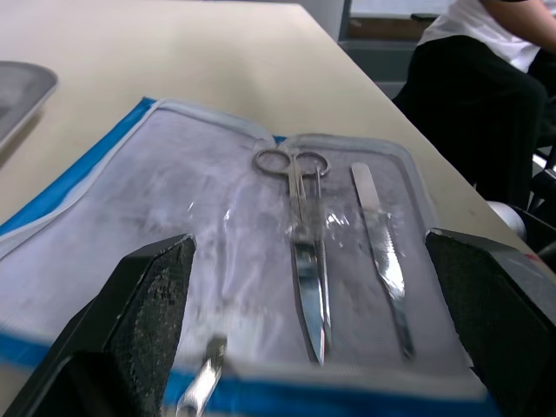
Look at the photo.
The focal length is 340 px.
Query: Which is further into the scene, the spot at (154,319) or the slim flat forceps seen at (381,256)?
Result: slim flat forceps seen at (381,256)
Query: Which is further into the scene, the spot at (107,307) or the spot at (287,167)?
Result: spot at (287,167)
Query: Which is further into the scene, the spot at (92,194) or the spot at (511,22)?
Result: spot at (511,22)
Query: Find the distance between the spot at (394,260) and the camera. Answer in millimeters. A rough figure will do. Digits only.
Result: 142
